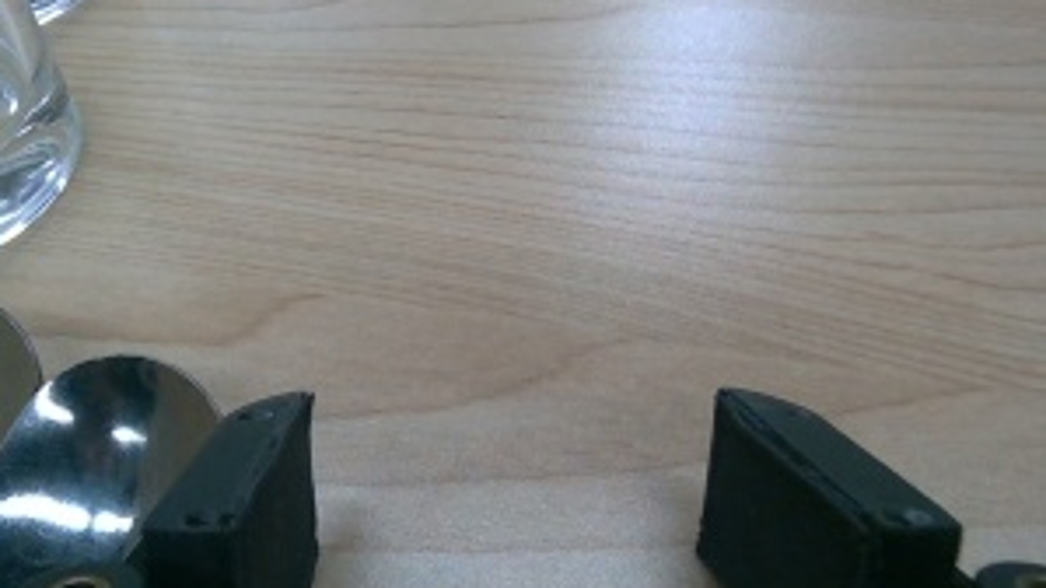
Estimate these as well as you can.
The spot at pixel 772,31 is 0.000 metres above the tabletop.
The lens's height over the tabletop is 0.104 metres.
